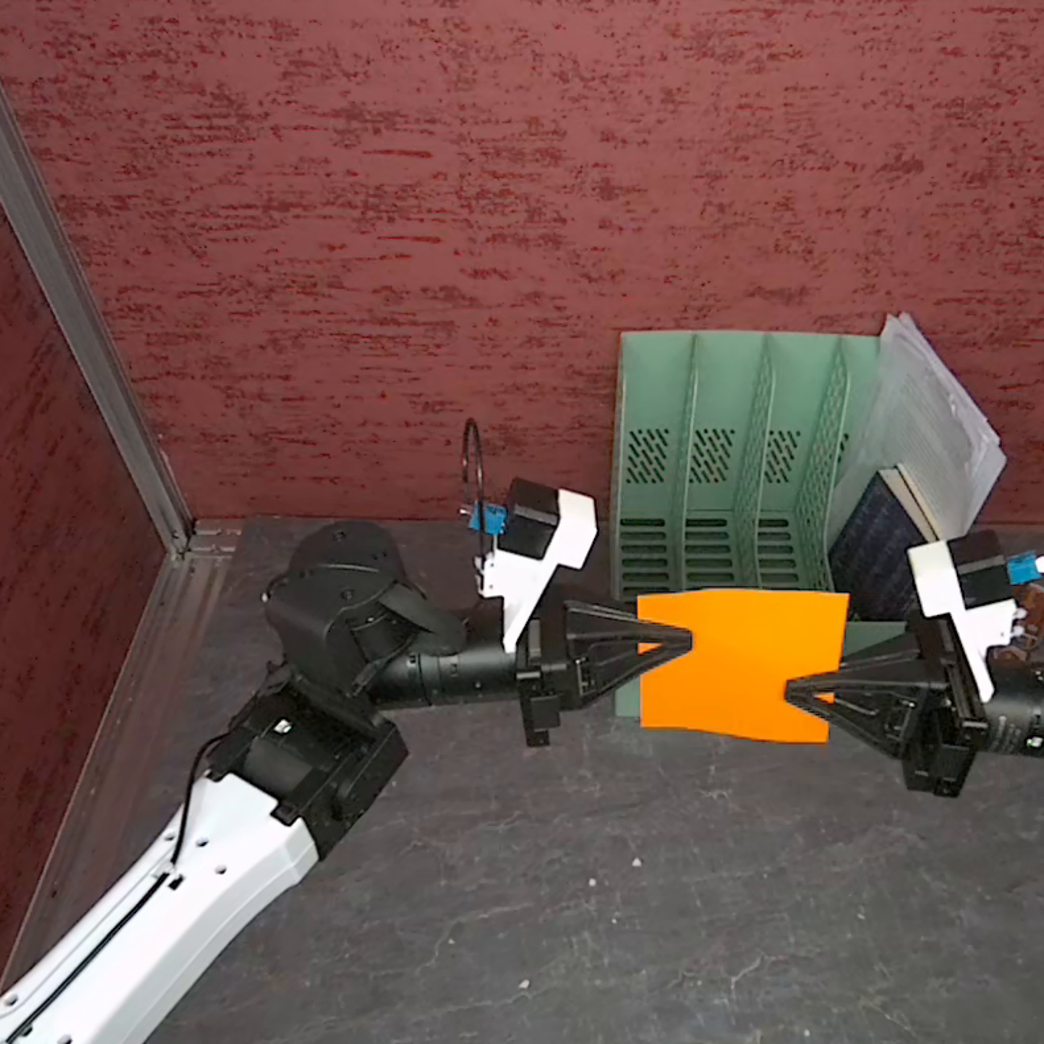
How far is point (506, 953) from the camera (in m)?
0.887
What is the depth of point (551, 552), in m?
0.500
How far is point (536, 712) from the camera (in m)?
0.530
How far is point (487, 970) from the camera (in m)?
0.876
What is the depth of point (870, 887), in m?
0.929
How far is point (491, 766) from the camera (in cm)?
101.3
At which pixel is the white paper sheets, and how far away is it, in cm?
(913, 417), 100.8 cm
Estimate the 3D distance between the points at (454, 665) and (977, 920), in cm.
64.0
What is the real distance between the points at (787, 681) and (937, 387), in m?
0.523
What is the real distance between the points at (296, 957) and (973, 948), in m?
0.630
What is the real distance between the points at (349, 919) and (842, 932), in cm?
46.8
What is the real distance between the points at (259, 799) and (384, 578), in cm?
13.2
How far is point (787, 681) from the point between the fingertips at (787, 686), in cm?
0.3
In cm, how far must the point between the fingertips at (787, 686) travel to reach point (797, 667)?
1.5
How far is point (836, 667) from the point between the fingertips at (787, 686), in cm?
3.2
